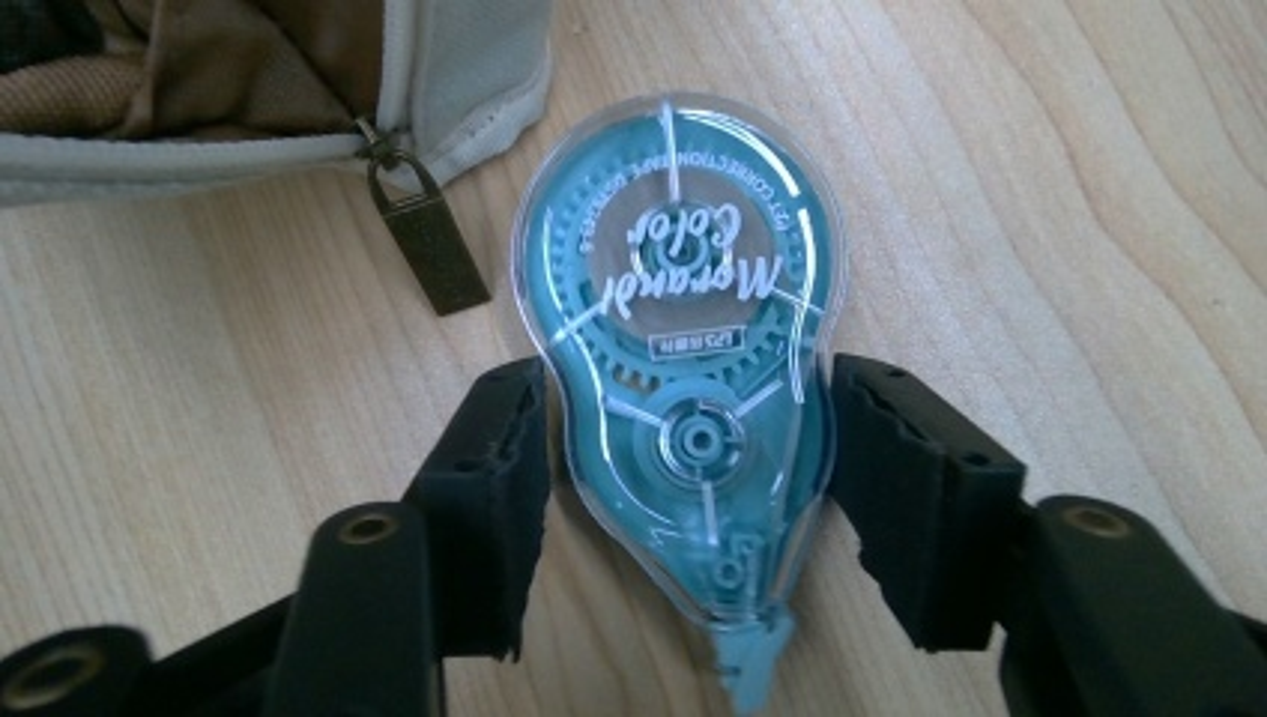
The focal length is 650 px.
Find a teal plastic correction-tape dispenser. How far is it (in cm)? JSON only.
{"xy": [679, 240], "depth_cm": 8.5}
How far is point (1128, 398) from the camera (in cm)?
10.9
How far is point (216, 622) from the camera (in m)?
0.107
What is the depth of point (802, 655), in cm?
10.6
